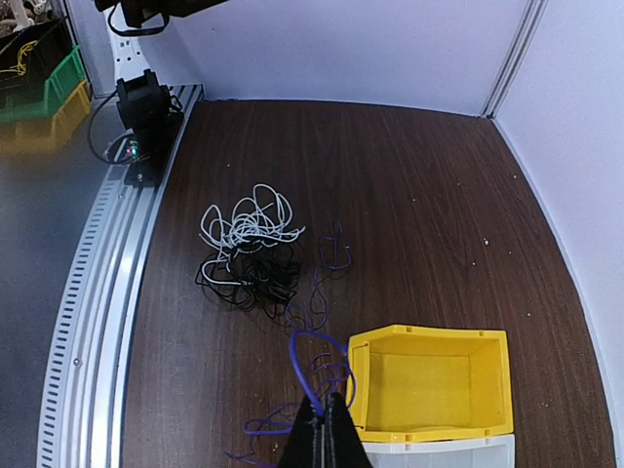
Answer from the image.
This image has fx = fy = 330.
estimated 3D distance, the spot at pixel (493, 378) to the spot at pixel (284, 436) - 246 mm.
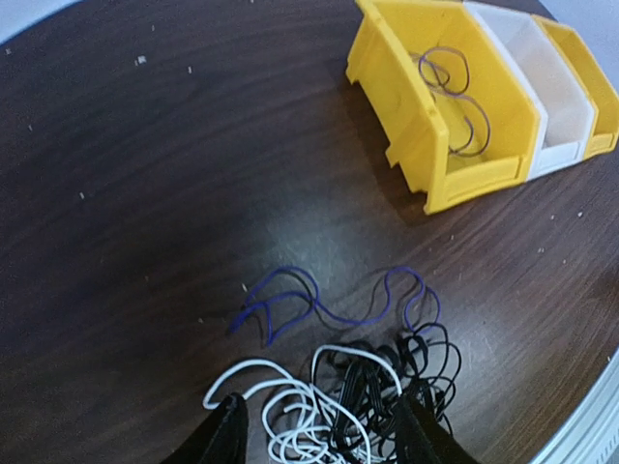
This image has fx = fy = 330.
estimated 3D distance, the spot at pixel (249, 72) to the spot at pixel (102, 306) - 229 mm.
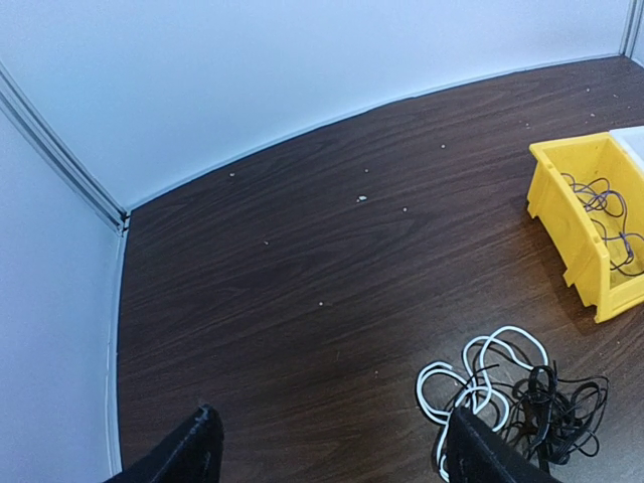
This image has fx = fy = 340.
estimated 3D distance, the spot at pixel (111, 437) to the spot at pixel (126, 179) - 411 mm.
